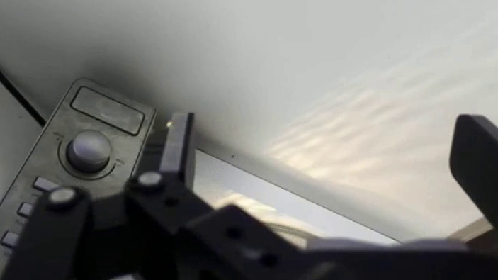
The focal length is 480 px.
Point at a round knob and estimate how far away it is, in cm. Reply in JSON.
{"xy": [89, 144], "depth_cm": 37.0}
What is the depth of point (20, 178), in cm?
34.1
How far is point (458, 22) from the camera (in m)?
0.35
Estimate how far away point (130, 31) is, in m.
0.41
